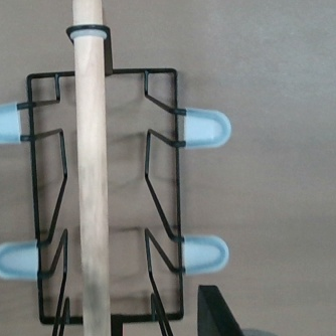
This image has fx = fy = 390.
**Question:** sideways and vertical correction to aim the gripper at the handle at pixel (91, 195)? In inches, please. Format: JSON Positive means right and down.
**Answer:** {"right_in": 0.0, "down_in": -1.6}

**Question:** find the forward offset of the handle at pixel (91, 195) from the fingertips along the approach axis
In inches, please. Format: JSON
**Answer:** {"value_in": 0.5}

